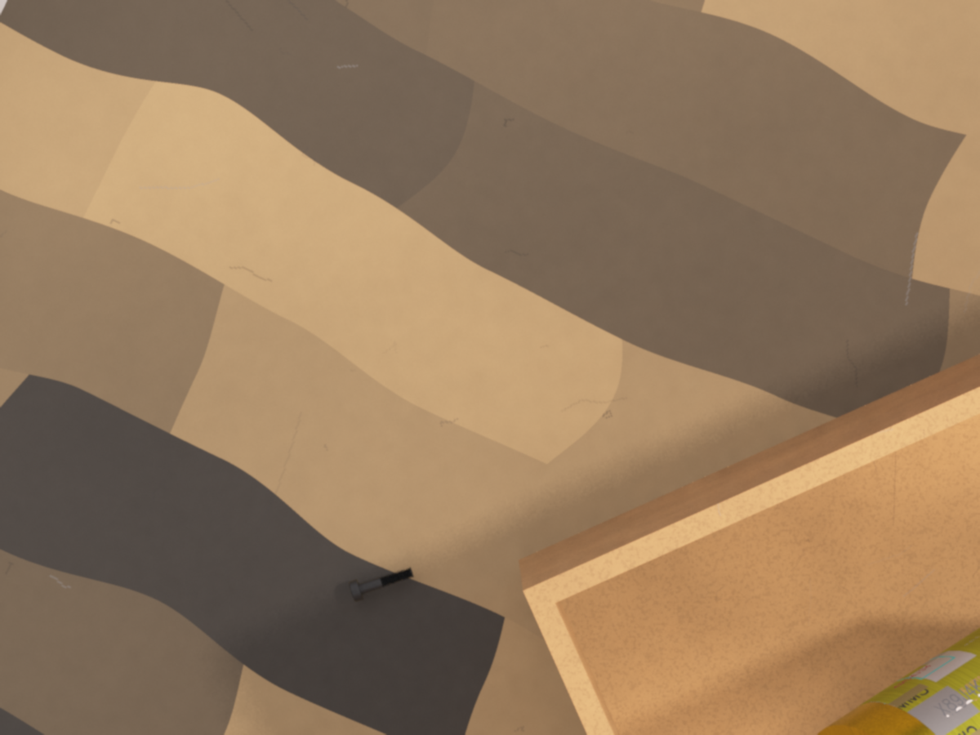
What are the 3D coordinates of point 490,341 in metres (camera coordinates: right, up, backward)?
(0.000, 0.009, -0.911)

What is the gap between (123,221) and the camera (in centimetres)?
91.1

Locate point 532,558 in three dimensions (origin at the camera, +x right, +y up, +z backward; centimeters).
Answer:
(1.4, -6.6, -89.4)

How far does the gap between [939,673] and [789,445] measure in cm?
11.2

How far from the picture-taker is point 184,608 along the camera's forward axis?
911 mm

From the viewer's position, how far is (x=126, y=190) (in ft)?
2.988

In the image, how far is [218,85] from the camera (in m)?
0.911

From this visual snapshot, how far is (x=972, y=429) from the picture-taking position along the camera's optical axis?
908 mm

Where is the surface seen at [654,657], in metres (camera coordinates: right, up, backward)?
(0.058, -0.101, -0.908)

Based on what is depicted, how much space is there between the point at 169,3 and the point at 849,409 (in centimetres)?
27.8

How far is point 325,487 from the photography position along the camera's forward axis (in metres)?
0.911

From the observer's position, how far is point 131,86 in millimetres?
911

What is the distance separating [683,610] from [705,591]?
10 mm

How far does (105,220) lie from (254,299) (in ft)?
0.194

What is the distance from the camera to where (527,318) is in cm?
91.1

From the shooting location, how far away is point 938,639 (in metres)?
0.908

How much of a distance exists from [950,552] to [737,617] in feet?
0.255

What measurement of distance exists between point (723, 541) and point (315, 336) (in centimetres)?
16.0
